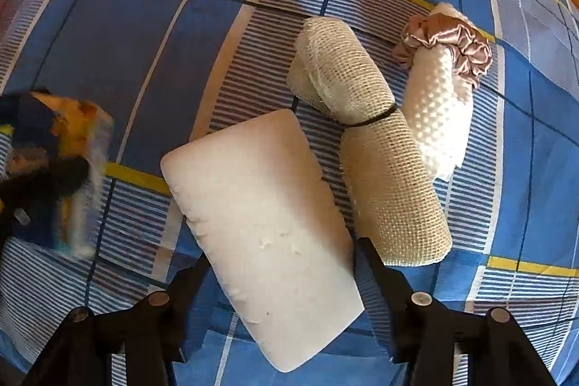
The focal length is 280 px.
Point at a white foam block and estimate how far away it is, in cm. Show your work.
Position in the image: (250, 190)
Edges: (213, 269), (337, 209)
Size in the image = √((337 - 213)² + (269 - 209)²) = 138 px
Actual size ≈ 5.3 cm
Distance = focal length × actual size / size in the image = 280 × 5.3 / 138 = 10.8 cm
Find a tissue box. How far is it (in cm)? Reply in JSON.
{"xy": [53, 126], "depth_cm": 9.5}
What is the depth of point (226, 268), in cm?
9.6
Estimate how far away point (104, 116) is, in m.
0.111
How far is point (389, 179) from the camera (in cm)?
9.7
